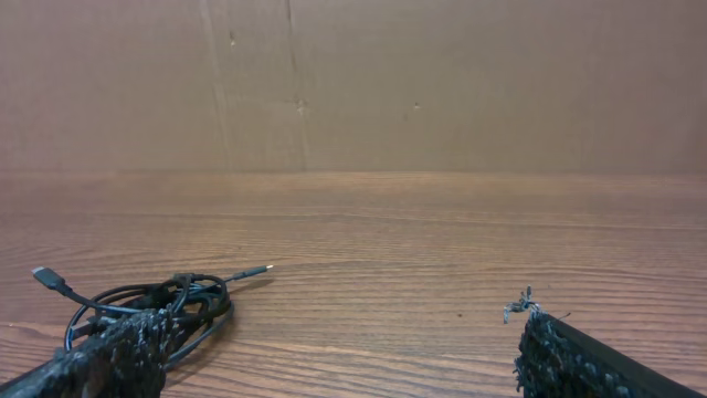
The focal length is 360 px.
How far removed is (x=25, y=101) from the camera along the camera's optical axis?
0.669 meters

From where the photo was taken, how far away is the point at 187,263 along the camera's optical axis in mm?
416

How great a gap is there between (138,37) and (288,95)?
26.5cm

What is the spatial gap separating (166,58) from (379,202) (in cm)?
43.0

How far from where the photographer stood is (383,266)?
1.283 ft

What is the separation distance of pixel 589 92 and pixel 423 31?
260 mm

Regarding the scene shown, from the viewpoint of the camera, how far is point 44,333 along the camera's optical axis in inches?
13.07

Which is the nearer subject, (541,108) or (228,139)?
(541,108)

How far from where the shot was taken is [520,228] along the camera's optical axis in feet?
1.449

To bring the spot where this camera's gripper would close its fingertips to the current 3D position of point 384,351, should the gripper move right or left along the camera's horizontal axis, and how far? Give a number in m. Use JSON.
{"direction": "right", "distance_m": 0.029}

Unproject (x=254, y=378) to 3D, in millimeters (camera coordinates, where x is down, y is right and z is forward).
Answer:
(142, -75, 278)

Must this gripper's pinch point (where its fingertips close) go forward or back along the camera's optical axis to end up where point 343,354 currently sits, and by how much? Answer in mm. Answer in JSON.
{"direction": "forward", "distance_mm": 199}

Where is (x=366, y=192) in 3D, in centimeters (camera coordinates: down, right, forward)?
(-0.6, 2.5, 55.4)

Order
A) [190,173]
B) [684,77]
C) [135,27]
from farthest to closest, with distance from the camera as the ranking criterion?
[190,173], [135,27], [684,77]

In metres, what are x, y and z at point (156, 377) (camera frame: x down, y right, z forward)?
(0.044, -0.047, 0.087)

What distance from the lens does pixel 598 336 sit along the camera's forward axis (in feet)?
0.964

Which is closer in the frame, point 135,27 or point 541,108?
point 541,108

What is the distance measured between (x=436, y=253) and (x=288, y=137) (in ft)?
1.123

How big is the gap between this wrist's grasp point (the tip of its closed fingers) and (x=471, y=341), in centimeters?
24.3

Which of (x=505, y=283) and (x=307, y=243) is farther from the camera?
(x=307, y=243)

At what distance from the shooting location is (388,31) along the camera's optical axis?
52.8cm

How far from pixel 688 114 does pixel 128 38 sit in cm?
87.1

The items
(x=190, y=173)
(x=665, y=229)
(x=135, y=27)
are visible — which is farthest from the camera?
(x=190, y=173)

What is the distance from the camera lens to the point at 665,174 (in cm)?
55.3

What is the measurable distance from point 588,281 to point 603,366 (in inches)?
13.57

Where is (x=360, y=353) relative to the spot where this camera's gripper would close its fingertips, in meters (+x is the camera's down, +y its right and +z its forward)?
(0.094, 0.009, 0.200)

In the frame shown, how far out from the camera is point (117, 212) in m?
0.542
